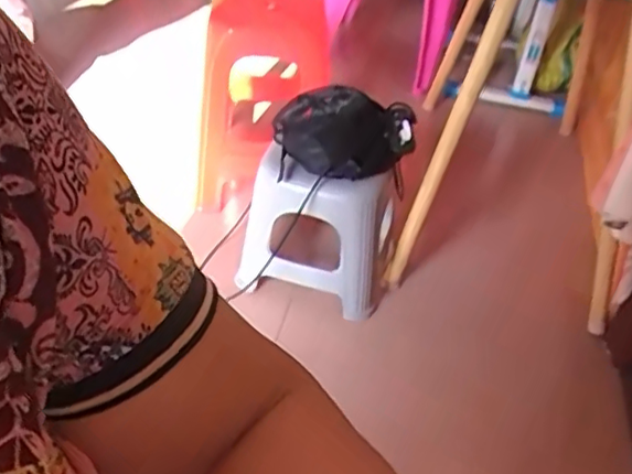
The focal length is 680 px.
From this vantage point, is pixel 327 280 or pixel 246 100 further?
pixel 246 100

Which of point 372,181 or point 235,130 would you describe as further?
point 235,130

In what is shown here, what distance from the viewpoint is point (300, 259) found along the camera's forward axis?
1.38m

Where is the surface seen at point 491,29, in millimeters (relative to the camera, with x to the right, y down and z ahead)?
(294, -348, 1137)

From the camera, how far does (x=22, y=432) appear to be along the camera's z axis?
0.22 metres

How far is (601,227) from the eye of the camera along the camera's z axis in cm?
126.3

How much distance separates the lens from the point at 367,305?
141.8cm

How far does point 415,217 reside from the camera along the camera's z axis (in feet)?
4.89

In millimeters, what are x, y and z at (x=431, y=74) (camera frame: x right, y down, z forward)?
(355, -499, 2079)

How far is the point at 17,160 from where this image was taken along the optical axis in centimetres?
21.3

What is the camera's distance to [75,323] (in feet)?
0.79

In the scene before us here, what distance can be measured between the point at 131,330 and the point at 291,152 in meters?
1.08

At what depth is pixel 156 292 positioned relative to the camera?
26.5 cm

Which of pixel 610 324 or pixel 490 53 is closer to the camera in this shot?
pixel 490 53

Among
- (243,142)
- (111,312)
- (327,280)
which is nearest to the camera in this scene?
(111,312)

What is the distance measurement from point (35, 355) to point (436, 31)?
6.202ft

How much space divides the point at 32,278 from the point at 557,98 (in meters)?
2.23

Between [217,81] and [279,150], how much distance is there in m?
0.26

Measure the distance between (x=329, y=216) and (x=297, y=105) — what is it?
0.23m

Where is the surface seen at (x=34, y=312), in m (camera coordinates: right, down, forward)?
(-0.094, 0.025, 0.227)

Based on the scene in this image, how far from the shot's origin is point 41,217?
0.22 metres

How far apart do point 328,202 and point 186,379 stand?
1013mm

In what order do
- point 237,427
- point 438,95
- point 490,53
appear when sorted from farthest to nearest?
point 438,95
point 490,53
point 237,427
